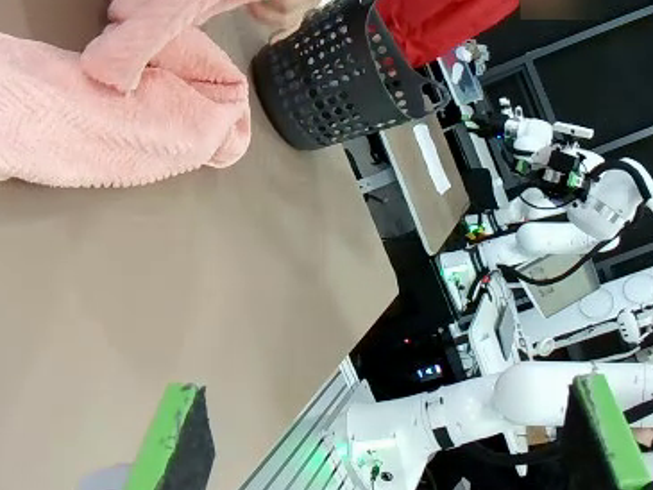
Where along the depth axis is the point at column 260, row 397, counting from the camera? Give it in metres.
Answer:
0.71 m.
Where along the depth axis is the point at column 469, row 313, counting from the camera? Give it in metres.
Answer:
2.25 m.
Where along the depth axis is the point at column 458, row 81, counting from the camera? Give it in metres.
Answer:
4.09 m.
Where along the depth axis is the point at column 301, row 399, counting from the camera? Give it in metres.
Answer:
0.78 m.
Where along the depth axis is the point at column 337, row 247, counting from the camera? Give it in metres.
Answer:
1.06 m.
